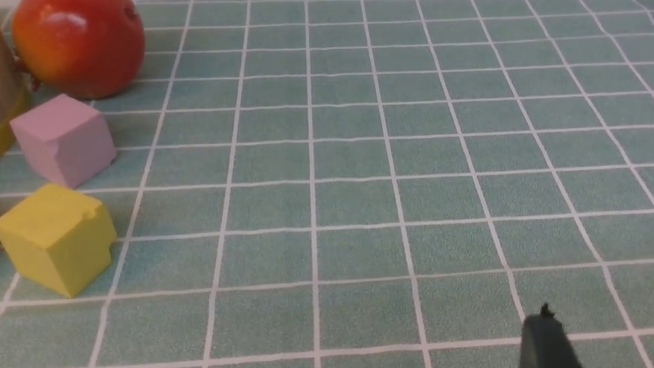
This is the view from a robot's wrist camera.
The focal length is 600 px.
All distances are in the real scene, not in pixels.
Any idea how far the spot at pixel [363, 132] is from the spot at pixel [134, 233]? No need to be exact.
152 mm.
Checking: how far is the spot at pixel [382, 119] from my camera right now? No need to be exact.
402 mm.
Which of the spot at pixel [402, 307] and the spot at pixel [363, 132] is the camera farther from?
The spot at pixel [363, 132].
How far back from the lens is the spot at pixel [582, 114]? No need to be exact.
398 mm.
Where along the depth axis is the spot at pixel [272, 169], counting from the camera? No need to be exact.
364 mm.
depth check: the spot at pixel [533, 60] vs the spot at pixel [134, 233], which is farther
The spot at pixel [533, 60].
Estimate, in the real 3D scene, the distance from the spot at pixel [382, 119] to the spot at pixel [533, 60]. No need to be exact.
140 mm.
